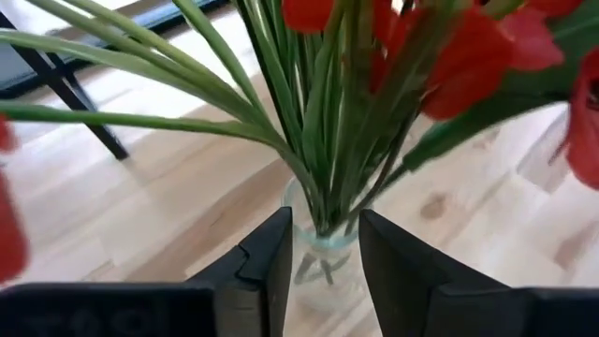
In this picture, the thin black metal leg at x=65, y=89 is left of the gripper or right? left
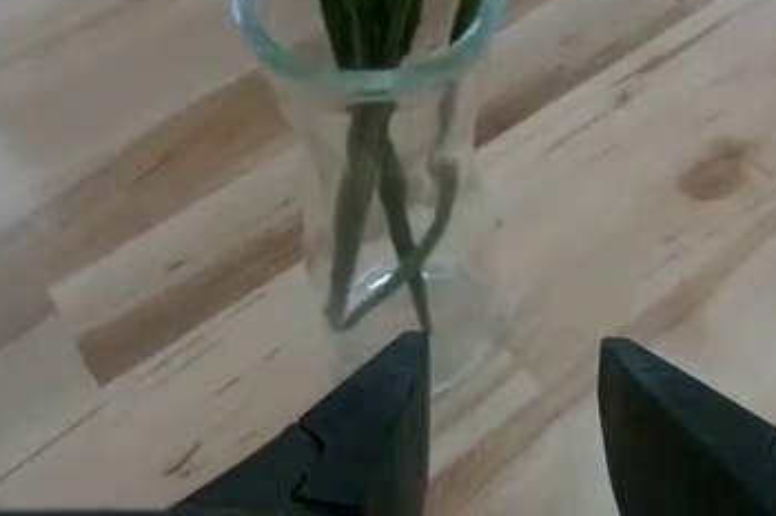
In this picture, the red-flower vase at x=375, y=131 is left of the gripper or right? left
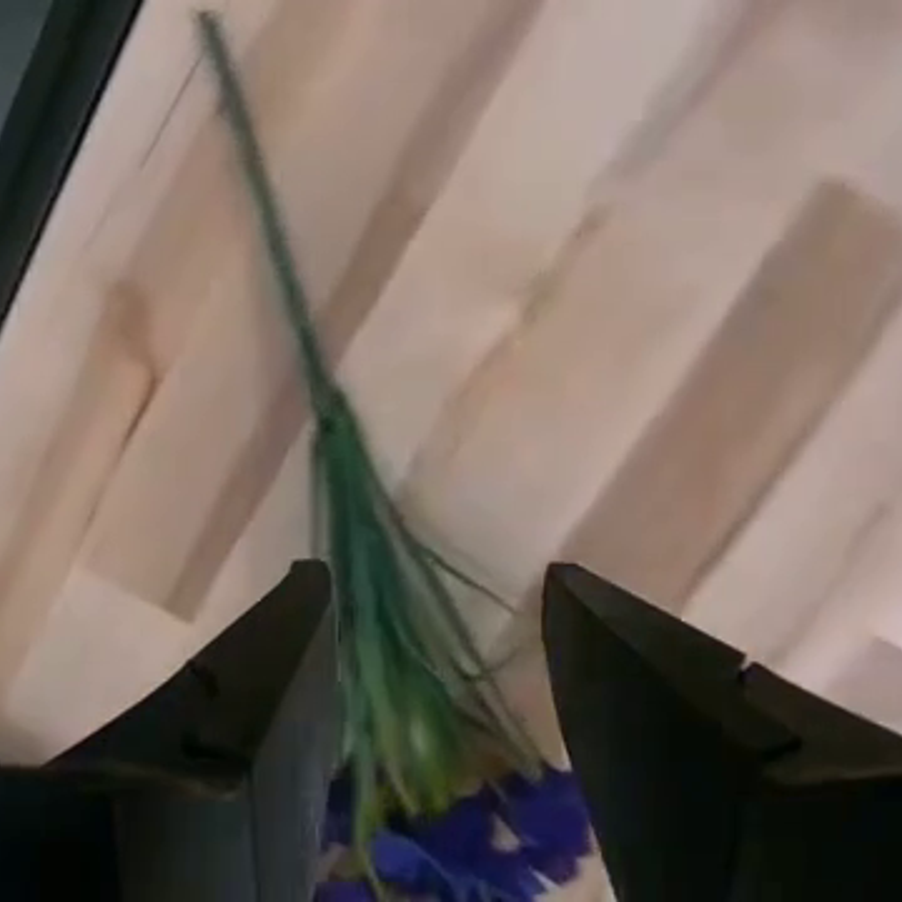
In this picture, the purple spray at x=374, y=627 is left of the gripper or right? left
